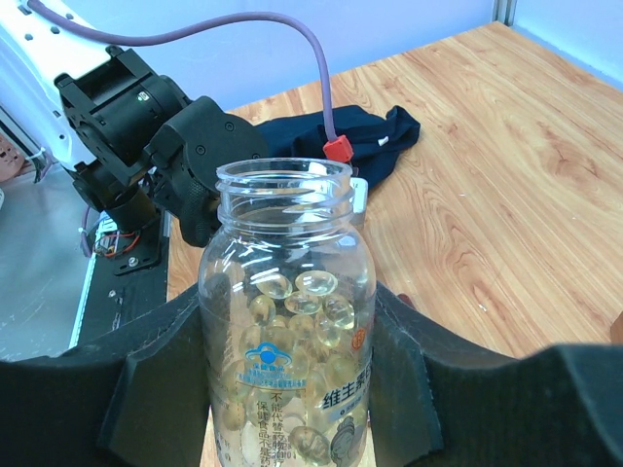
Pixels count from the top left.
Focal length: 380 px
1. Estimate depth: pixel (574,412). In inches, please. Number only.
1.3
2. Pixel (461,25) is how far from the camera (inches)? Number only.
31.3
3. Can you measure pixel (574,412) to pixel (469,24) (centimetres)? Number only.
94.4
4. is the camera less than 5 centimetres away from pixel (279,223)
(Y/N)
N.
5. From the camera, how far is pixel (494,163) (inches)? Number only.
20.4
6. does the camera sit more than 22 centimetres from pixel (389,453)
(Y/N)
N.
